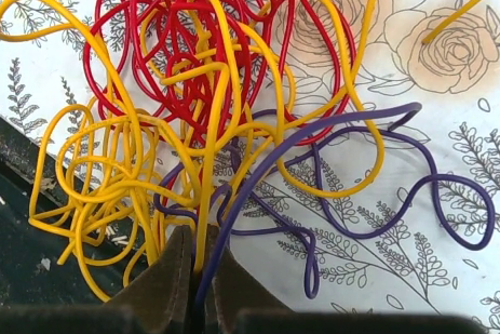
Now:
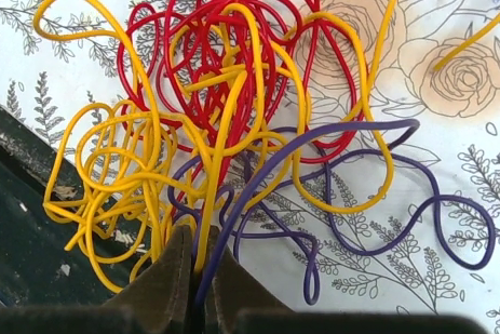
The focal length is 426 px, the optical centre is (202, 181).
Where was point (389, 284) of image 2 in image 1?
[378, 273]
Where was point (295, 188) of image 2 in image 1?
[280, 174]
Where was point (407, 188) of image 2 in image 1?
[397, 171]
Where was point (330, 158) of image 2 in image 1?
[315, 141]
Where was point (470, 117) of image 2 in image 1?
[461, 92]
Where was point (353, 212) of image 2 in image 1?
[339, 197]
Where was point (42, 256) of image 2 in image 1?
[22, 250]
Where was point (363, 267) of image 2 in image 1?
[351, 255]
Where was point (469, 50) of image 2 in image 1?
[460, 21]
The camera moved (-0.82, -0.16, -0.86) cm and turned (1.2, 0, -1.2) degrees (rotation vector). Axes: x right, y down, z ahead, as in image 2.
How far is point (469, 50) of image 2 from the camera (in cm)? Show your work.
Same point in image 1: (460, 21)
Lens distortion: small
Corrected for the turn = (460, 21) rotated by (-1.2, 0, 1.2) degrees = (461, 36)
Disparity in y = 36 - 50 = -14 px
Pixels from centre = 36 - 181 = -145 px
Depth = (focal length * move down - pixels from centre * move ahead) / disparity = (426 * (-0.16) - (-145) * (-0.86)) / (-14) = (-68.16 - 124.7) / (-14) = -192.86 / (-14) = 13.8 cm
